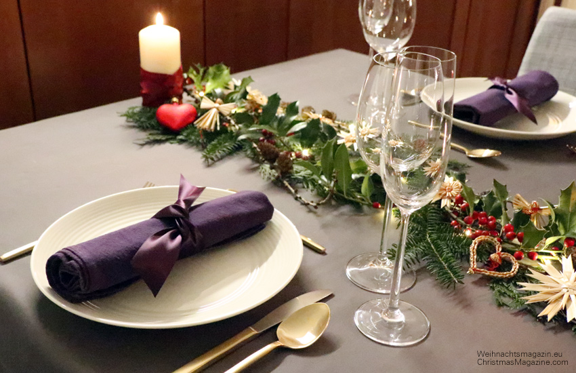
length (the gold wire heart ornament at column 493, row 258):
5.2 cm
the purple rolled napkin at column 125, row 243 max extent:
21.0 cm
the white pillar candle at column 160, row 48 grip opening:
5.7 cm
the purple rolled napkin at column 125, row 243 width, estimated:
5.4 cm
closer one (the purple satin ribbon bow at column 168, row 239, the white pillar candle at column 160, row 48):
the purple satin ribbon bow
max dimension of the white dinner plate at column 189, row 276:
25.0 cm
